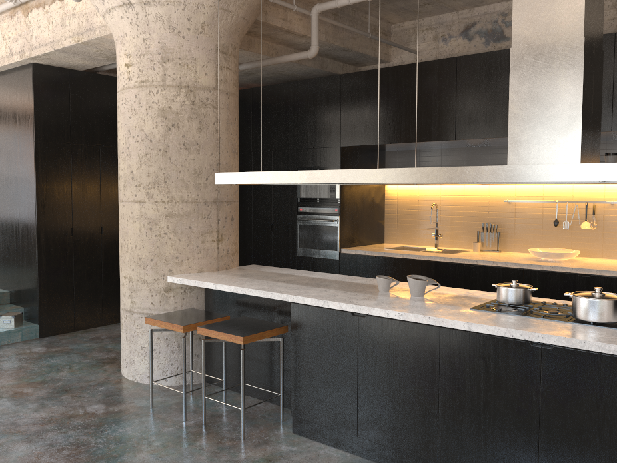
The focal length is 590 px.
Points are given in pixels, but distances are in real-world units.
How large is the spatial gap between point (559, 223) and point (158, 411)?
181 inches

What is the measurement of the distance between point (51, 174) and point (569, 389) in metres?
5.68

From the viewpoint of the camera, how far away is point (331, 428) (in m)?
3.80

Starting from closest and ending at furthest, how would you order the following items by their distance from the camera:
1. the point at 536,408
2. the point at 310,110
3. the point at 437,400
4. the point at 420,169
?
the point at 536,408 < the point at 437,400 < the point at 420,169 < the point at 310,110

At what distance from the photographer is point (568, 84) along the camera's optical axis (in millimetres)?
3071

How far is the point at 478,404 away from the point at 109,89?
225 inches

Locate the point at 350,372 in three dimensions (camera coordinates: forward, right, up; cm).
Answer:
(368, 26, -87)

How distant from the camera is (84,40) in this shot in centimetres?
540

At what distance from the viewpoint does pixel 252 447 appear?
380cm

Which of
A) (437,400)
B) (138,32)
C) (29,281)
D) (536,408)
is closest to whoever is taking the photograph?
(536,408)

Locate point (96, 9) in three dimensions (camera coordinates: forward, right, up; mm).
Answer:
(5169, -1873, 1959)

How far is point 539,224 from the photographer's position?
661 cm

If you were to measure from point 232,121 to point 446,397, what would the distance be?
305 cm

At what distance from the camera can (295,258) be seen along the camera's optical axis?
7.54 m

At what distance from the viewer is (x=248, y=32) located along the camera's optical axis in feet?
20.4

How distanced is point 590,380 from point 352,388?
1.39m

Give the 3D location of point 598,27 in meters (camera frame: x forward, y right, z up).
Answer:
(3.22, 1.57, 1.10)

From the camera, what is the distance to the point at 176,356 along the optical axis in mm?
4976

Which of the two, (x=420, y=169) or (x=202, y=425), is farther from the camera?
(x=202, y=425)

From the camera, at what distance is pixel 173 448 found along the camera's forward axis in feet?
12.4

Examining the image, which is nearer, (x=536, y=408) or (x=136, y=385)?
(x=536, y=408)

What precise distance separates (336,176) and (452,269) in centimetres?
272

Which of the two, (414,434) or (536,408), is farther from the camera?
(414,434)
